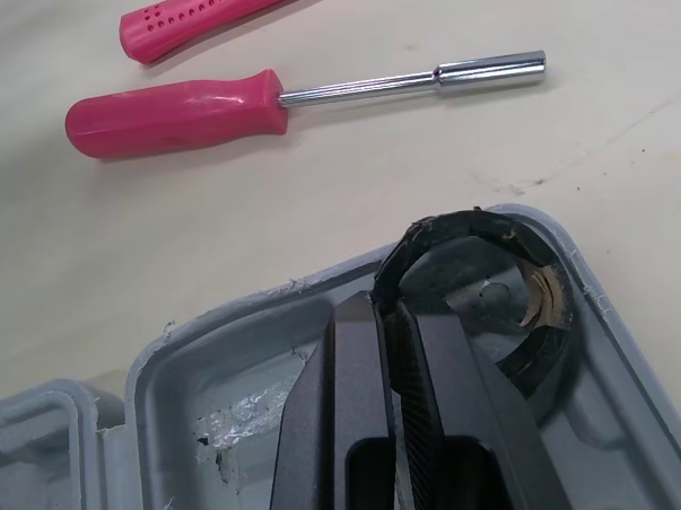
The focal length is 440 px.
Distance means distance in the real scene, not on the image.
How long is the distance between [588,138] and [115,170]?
0.612 feet

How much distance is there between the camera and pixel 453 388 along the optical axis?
0.065 meters

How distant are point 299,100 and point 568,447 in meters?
0.142

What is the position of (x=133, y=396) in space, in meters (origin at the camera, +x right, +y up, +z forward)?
(-0.056, -0.038, 0.118)

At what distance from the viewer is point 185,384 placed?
0.131 metres

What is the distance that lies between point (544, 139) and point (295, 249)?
0.306ft

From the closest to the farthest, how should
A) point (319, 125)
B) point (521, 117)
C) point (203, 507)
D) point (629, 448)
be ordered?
point (629, 448), point (203, 507), point (521, 117), point (319, 125)

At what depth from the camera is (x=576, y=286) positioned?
10.6cm

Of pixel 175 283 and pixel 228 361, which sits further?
pixel 175 283

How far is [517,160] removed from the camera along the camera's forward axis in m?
0.149

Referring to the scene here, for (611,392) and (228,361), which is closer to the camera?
(611,392)

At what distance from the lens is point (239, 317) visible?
124mm

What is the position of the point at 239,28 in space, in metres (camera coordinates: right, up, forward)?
(-0.048, 0.107, 0.211)

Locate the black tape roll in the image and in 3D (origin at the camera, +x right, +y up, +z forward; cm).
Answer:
[451, 223], at (2.4, 0.7, 9.7)

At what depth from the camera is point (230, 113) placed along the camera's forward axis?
16.6 cm

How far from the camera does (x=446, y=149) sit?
15.7cm

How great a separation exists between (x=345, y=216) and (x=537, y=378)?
86mm

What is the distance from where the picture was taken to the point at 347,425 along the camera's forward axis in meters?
0.060
